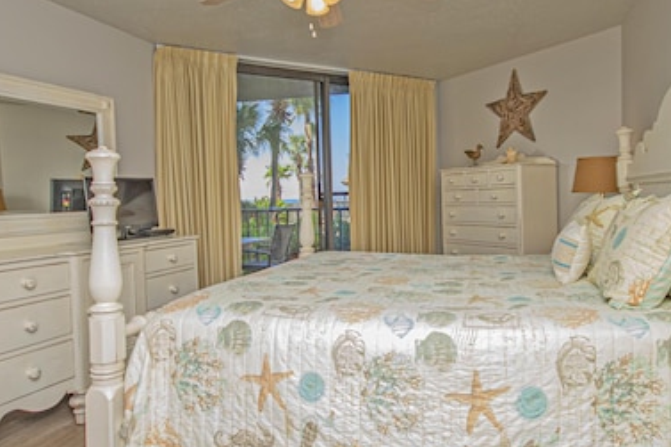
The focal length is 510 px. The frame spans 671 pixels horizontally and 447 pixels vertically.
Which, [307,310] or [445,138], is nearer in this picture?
[307,310]

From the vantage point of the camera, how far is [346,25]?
3.46 metres

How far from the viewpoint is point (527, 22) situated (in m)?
3.46

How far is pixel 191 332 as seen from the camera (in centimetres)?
176

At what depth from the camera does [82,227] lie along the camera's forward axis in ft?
10.6

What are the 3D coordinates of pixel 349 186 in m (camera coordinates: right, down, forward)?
(0.14, -0.34, 4.66)

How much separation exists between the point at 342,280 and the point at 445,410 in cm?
86

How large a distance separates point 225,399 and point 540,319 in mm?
1037

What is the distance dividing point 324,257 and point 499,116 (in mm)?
2458

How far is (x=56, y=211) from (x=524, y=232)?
124 inches

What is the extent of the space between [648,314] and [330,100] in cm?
360

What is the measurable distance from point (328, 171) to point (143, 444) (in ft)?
10.5

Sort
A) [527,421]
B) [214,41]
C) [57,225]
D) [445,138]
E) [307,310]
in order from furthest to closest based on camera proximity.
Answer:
[445,138] → [214,41] → [57,225] → [307,310] → [527,421]

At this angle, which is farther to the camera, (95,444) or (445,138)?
(445,138)

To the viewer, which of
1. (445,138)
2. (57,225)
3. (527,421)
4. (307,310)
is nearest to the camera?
(527,421)

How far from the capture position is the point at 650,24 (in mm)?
2951

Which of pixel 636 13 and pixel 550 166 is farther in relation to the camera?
pixel 550 166

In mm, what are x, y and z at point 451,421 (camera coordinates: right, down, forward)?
(345, 583, 1508)

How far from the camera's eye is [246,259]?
14.3 feet

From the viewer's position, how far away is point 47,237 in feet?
9.94

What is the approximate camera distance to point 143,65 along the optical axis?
3766 millimetres

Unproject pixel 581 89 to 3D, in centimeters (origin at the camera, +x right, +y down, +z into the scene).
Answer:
(194, -105, 393)

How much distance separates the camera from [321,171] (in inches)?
183
